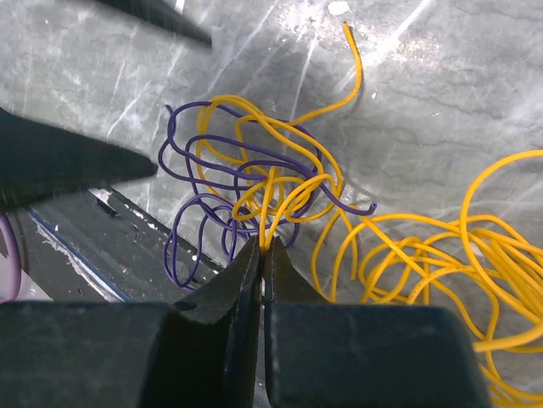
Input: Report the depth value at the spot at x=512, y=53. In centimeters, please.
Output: approximately 11 centimeters
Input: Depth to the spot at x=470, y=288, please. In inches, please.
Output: approximately 5 inches
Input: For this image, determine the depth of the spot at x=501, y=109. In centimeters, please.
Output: approximately 11 centimeters
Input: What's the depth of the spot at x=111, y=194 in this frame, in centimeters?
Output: approximately 22 centimeters
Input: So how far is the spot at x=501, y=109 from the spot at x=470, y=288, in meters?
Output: approximately 0.06 meters
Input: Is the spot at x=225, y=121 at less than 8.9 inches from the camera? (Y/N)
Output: Y
